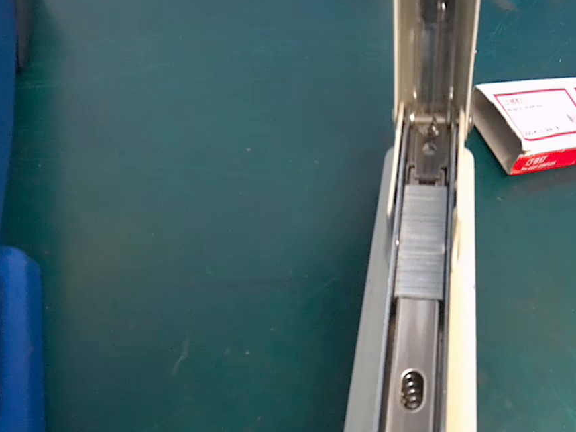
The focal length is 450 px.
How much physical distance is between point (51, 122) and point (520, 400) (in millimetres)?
175

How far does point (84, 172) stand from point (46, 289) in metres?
0.040

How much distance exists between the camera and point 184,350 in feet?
0.429

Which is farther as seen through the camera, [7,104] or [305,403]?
[7,104]

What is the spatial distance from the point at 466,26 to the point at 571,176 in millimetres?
114

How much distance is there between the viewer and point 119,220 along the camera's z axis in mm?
155

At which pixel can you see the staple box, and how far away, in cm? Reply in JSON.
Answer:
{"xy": [558, 121], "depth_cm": 18.0}

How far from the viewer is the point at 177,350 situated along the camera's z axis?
0.131 metres

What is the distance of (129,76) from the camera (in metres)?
0.192

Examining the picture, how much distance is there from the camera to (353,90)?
0.653 feet

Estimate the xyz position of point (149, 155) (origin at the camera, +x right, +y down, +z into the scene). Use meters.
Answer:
(-0.044, -0.017, 0.172)

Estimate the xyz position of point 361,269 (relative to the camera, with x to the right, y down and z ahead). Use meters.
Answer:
(0.024, 0.017, 0.148)

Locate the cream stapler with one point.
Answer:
[417, 400]

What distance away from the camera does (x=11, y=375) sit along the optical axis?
11.7cm

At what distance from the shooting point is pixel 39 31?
0.203 metres

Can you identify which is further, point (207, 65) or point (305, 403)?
point (207, 65)

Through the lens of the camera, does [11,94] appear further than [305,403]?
Yes

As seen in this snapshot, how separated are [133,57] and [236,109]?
0.140 feet

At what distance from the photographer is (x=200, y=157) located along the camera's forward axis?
6.78 inches
